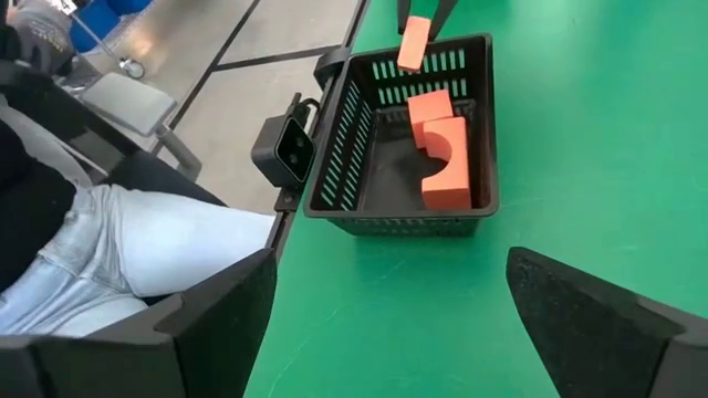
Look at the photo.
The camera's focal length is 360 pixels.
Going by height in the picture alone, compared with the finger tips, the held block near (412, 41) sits higher.
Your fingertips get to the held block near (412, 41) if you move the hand 1 inch right, 3 inches up and 6 inches forward.
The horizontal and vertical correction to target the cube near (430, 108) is 2 inches right and 1 inch up.
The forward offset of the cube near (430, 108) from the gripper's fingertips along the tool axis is 7 inches.
